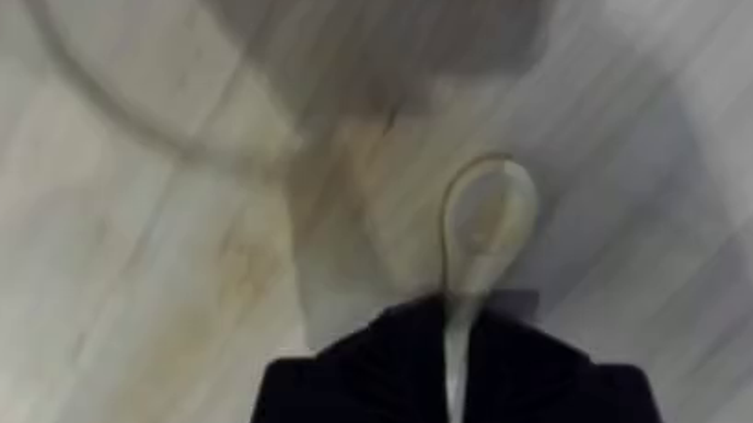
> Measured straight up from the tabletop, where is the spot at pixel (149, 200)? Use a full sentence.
The spot at pixel (149, 200) is 0 millimeters above the tabletop.
